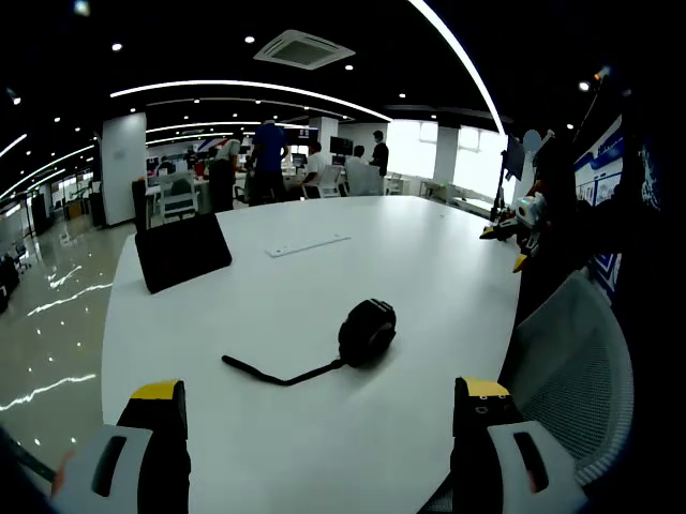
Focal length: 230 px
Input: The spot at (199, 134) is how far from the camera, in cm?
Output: 508.1 centimetres.
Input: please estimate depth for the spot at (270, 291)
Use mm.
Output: 452 millimetres.
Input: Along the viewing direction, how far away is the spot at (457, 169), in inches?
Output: 182.3 inches.
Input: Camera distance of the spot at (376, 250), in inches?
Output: 27.3 inches.
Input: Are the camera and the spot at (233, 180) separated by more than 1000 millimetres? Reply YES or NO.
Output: YES.
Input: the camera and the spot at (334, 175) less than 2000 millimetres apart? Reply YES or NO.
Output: NO.
